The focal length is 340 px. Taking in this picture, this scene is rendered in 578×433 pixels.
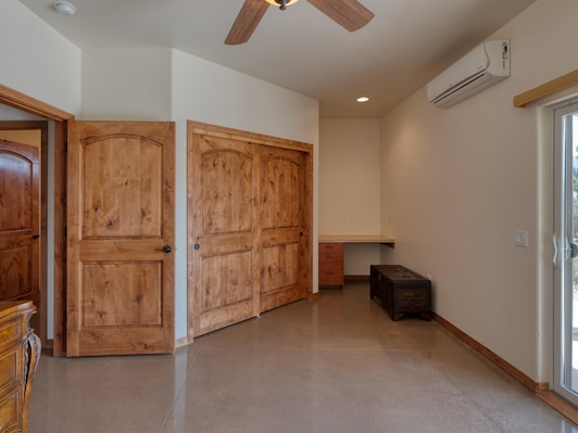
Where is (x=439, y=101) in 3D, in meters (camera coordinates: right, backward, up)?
(1.49, -3.46, 1.15)

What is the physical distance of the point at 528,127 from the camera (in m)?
2.51

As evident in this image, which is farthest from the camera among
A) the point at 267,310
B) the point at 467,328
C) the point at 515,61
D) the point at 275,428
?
the point at 267,310

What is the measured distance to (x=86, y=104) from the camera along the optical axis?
2953 mm

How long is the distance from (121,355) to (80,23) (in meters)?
2.76

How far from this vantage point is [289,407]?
2.22 meters

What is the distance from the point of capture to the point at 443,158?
3666mm

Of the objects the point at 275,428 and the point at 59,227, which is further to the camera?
the point at 59,227

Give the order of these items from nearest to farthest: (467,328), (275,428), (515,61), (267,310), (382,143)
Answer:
(275,428) → (515,61) → (467,328) → (267,310) → (382,143)

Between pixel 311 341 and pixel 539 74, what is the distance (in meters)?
2.78

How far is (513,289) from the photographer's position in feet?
8.89

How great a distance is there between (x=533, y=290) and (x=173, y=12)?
3290 mm

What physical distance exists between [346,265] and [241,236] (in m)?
2.49

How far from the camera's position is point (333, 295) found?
16.1ft

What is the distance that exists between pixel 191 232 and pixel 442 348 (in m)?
2.56

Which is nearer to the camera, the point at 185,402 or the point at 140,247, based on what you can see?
the point at 185,402

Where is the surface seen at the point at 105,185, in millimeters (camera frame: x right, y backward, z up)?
(-1595, -2833, 275)

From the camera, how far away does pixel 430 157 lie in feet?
13.0

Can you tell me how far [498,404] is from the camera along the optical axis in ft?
7.65

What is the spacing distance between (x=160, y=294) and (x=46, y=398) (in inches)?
40.9

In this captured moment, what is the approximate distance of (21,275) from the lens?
398 centimetres

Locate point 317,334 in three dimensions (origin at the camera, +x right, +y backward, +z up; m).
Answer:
(0.28, -3.47, -1.20)

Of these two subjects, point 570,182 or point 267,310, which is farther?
point 267,310
